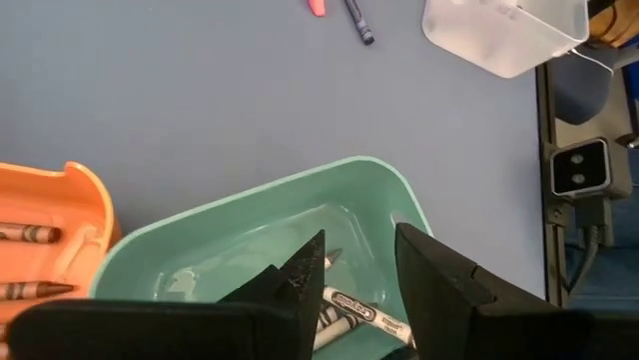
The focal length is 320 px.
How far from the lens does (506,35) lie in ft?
0.894

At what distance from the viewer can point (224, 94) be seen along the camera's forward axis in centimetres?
22.6

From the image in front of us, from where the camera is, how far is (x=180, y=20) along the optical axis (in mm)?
231

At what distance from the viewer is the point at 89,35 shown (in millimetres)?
208

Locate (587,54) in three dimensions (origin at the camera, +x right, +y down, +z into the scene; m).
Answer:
(0.800, -0.388, 0.965)

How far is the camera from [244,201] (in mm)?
151

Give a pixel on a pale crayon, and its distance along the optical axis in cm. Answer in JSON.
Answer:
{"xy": [353, 308], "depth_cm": 18.7}

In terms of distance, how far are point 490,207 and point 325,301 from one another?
168 millimetres

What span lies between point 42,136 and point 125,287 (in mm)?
110

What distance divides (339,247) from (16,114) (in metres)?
0.205

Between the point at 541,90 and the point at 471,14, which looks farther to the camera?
the point at 541,90

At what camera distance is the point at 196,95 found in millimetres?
219

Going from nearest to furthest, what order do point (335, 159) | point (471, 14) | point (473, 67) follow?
point (335, 159) < point (471, 14) < point (473, 67)

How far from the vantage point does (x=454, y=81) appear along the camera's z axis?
299 mm

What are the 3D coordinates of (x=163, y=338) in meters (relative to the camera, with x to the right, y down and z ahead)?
(-0.018, 0.017, 0.036)

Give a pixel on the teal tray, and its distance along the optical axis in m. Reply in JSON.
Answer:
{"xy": [260, 225], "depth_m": 0.200}

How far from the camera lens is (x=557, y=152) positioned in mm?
289

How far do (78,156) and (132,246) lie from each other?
0.095 m

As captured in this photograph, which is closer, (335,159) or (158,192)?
(158,192)
